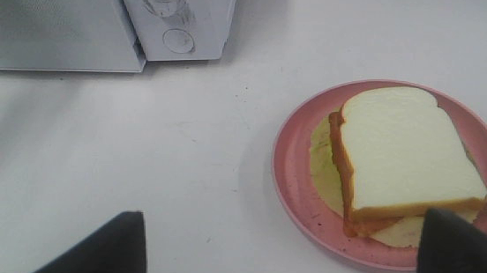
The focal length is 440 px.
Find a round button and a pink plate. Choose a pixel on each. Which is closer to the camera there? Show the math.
Round button: at (179, 42), depth ≈ 51.2 cm
Pink plate: at (314, 218), depth ≈ 39.4 cm
Comparison: 39.4 < 51.2
Closer: pink plate
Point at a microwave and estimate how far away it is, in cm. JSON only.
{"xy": [112, 3], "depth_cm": 47.5}
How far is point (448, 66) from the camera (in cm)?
51.9
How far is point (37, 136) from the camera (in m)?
0.492
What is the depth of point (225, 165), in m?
0.446
